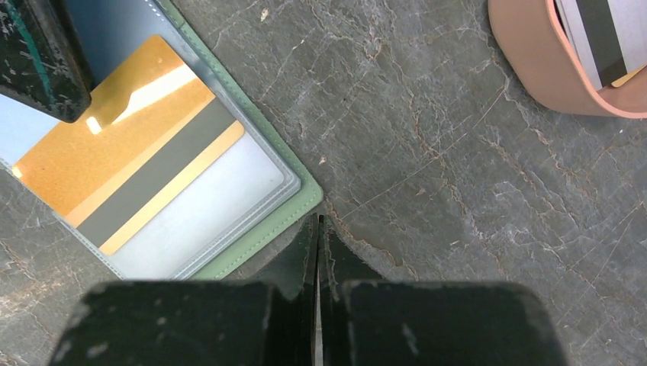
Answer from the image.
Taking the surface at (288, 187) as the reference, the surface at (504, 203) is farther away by 3.6cm.
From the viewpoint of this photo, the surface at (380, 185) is 17.7cm away.
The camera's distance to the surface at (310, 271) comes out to 8.4cm.
